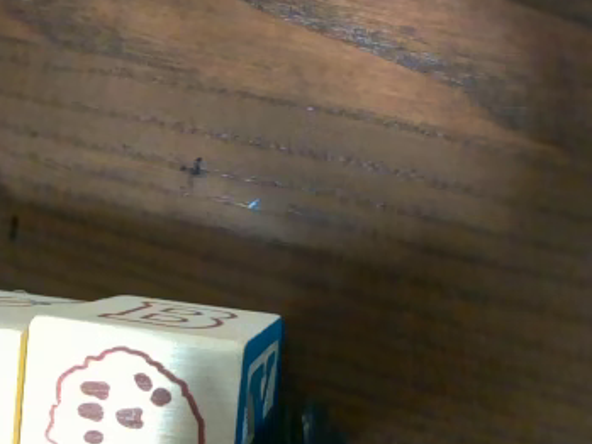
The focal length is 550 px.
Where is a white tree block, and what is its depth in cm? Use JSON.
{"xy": [155, 370], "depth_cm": 7.1}
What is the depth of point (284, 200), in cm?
9.9
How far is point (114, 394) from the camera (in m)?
0.07
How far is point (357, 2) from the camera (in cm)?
9.6
